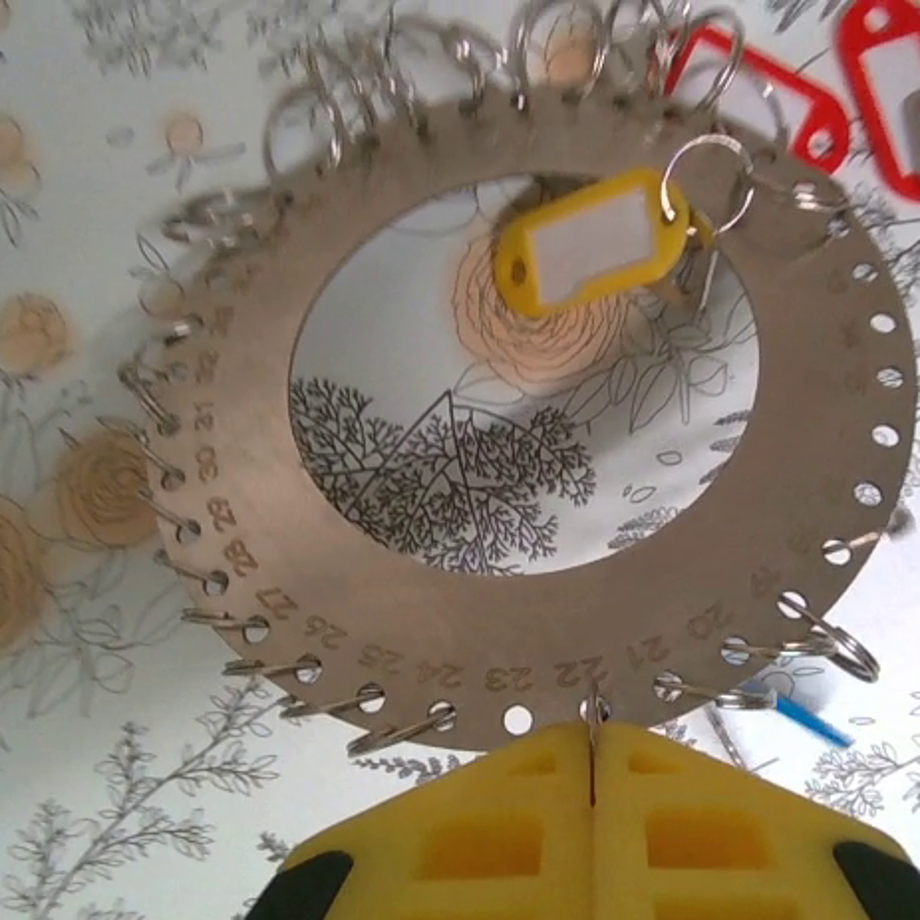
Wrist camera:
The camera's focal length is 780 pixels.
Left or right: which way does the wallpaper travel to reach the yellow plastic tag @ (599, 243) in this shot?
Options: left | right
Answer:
right
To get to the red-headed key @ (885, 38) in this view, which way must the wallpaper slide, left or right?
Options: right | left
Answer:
right
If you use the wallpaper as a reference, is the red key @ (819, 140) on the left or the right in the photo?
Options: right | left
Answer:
right
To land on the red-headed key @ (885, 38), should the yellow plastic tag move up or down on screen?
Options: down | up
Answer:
up
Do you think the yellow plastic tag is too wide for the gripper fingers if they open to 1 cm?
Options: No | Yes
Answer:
Yes
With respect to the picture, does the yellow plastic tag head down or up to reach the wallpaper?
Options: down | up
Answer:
down
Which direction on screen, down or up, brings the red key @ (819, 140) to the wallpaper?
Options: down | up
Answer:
down
